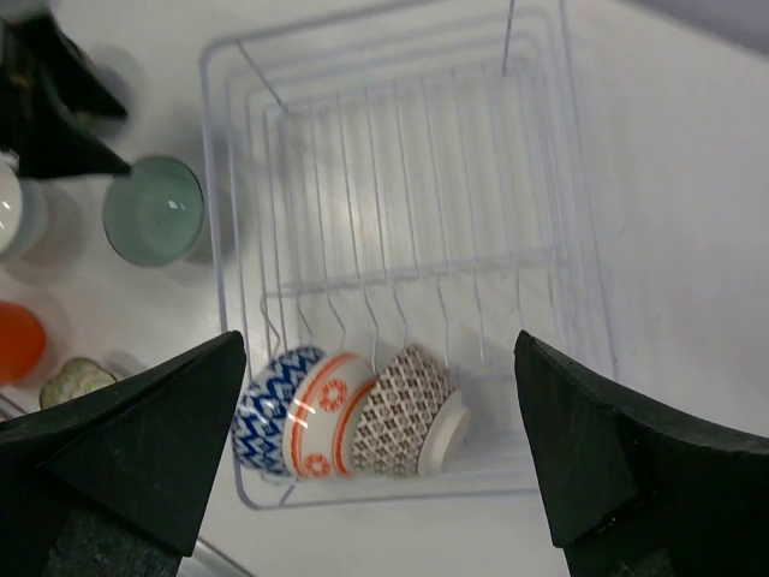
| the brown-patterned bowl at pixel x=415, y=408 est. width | 3.2 in. |
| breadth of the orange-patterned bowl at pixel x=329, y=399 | 2.1 in. |
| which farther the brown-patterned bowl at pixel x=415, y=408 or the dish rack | The dish rack. |
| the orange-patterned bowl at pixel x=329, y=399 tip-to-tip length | 3.9 in. |
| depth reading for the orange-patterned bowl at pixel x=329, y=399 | 14.2 in. |
